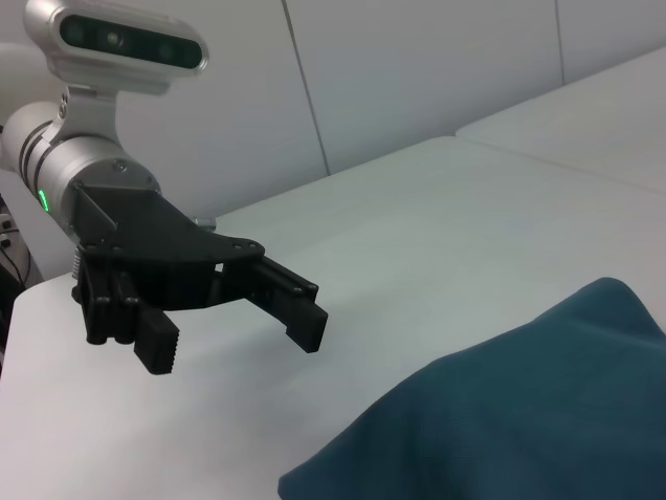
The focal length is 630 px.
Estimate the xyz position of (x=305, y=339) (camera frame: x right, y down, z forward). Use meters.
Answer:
(-0.013, 0.043, 0.306)

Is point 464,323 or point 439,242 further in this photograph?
point 439,242

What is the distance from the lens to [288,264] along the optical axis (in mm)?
644

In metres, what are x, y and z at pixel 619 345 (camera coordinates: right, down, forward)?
(0.146, 0.049, 0.325)

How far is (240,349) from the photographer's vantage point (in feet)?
1.70

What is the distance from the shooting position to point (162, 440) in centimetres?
43.4

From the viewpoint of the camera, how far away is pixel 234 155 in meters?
0.84

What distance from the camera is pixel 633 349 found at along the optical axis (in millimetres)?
319

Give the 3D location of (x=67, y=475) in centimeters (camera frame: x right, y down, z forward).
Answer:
(-17.6, 15.0, 42.7)

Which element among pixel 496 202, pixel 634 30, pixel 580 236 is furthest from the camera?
pixel 634 30

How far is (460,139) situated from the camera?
863 millimetres

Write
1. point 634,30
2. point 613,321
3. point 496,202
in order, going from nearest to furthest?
point 613,321, point 496,202, point 634,30

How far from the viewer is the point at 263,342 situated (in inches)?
20.37

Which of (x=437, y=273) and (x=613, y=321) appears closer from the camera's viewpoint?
(x=613, y=321)

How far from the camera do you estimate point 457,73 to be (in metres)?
0.91

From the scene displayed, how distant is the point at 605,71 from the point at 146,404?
0.82 m

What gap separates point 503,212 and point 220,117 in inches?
15.51

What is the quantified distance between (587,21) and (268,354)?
751 millimetres

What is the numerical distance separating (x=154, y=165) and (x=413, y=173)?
328mm

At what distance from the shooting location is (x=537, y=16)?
91.9cm

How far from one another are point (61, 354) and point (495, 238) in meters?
0.41

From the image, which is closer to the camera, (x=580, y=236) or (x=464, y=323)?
(x=464, y=323)

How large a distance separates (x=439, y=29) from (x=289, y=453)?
67.1 centimetres
